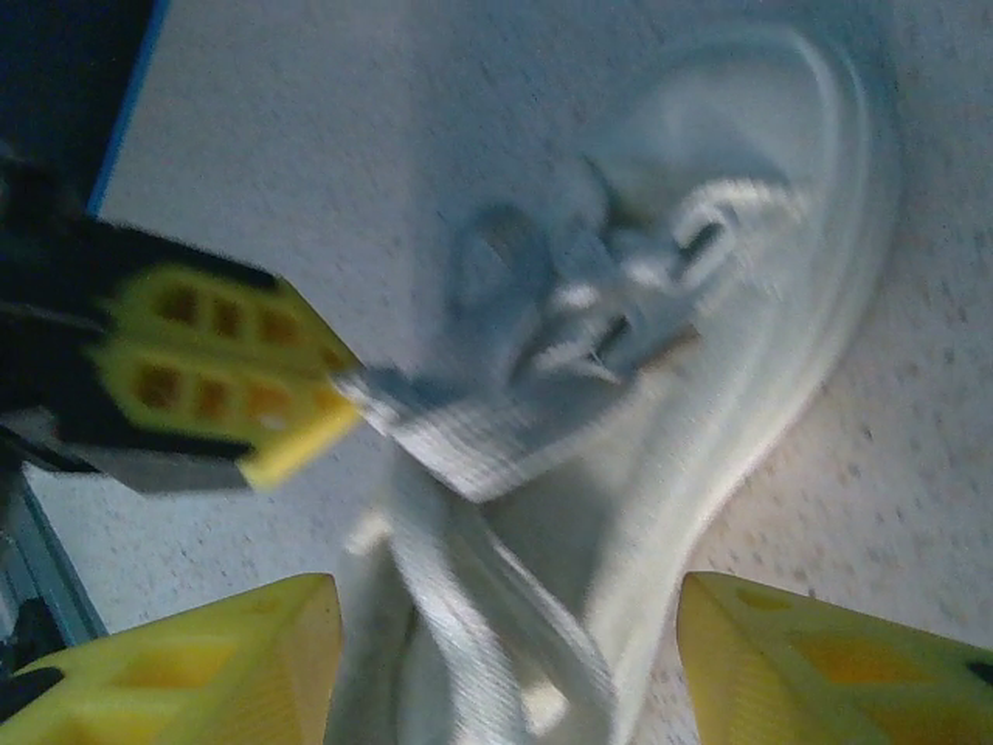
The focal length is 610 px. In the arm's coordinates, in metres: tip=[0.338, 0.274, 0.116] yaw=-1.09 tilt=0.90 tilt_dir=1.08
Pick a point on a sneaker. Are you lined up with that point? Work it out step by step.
Sneaker: pixel (776, 295)
Spot straight below the gripper: (716, 568)
Error right in the image ≈ 0.032 m
Error up in the image ≈ 0.062 m
Image right, in the arm's axes = (cos(yaw), sin(yaw)) = (cos(-1.09), sin(-1.09)) = (0.462, -0.887)
Image up, in the arm's axes = (-sin(yaw), cos(yaw)) = (0.887, 0.462)
Move = error right · image right + error up · image up = 0.032 · (0.462, -0.887) + 0.062 · (0.887, 0.462) = (0.070, 0.000) m
Target = tip + move = (0.338, 0.274) + (0.070, 0.000) = (0.408, 0.274) m
Length of the move = √(0.070² + 0.000²) = 0.070 m
Lined up (within 0.02 m)? 0.070 ≥ 0.02, so no
